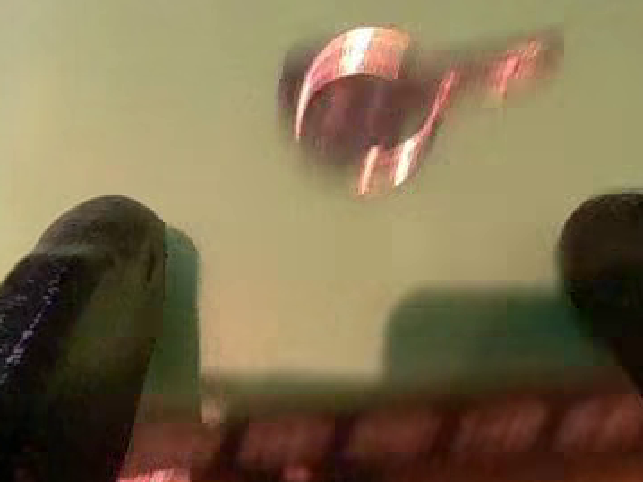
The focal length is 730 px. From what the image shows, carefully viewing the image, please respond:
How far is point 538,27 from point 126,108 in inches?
2.93

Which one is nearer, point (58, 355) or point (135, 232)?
point (58, 355)

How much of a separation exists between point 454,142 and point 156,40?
56mm

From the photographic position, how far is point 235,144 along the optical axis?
12.2 centimetres

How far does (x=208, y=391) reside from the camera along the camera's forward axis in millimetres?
110

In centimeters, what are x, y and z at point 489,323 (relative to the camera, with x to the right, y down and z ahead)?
(2.6, 1.3, 11.2)

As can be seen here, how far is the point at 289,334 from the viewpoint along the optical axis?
0.367 ft

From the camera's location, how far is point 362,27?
0.416 ft

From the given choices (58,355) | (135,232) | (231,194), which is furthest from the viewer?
(231,194)

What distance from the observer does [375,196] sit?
4.68 inches

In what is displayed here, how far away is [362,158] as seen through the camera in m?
0.121

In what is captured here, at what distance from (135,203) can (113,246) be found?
0.022m

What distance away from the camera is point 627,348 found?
96mm

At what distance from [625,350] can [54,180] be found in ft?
0.296

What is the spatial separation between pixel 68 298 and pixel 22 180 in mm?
54

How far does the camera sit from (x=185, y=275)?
11.4 cm

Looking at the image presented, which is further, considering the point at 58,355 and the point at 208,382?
the point at 208,382

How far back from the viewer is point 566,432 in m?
0.107

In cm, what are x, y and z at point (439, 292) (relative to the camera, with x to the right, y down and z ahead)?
(1.9, 0.8, 11.4)

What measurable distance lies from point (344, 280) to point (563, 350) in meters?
0.035

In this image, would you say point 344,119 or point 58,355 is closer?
point 58,355

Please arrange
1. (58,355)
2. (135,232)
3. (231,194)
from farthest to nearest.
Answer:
(231,194) > (135,232) > (58,355)

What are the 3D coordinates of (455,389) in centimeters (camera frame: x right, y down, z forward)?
(2.0, 2.2, 11.0)
